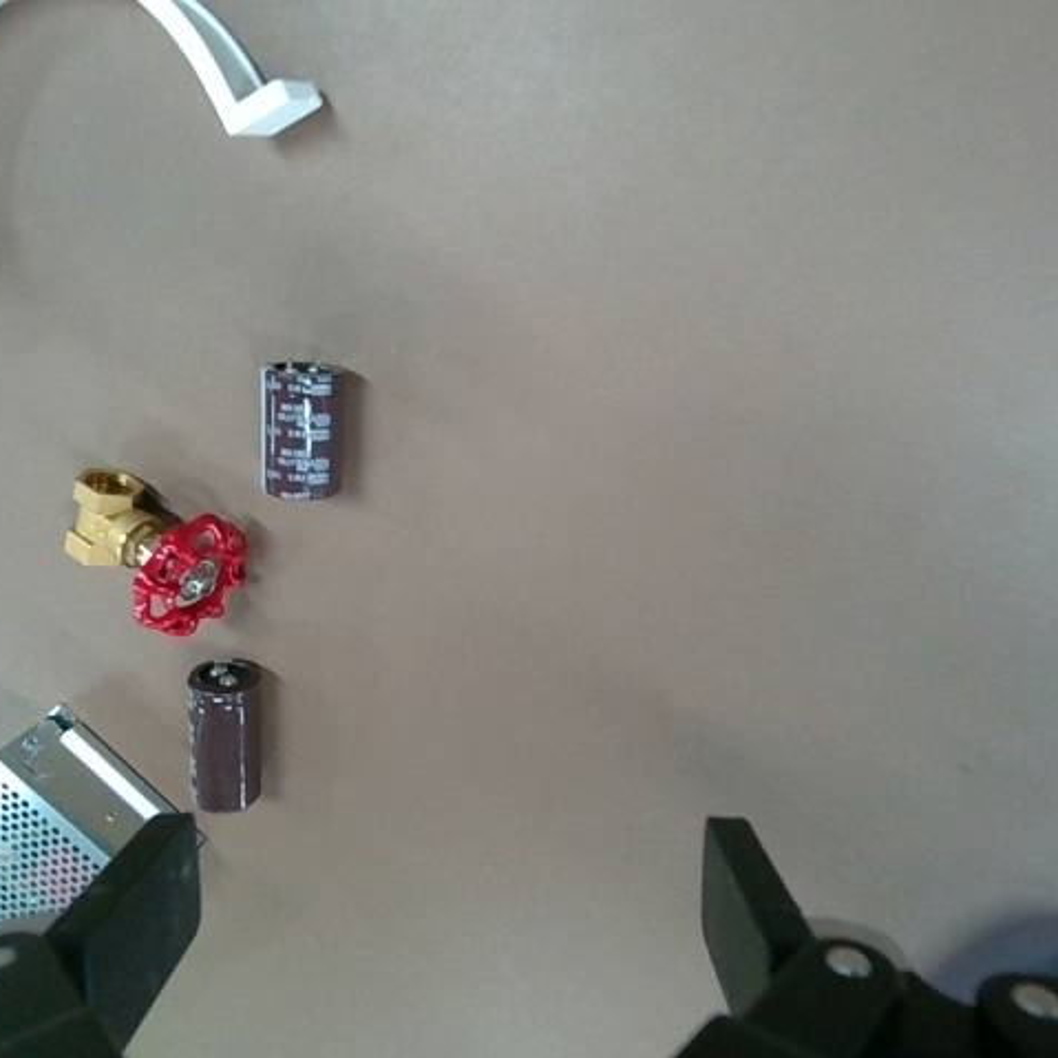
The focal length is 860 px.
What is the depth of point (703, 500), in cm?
30.7
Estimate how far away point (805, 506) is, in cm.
30.0
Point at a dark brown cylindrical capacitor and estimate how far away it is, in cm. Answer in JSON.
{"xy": [224, 685], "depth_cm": 35.7}
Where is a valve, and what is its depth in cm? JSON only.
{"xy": [191, 564], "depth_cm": 31.8}
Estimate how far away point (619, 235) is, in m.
0.285
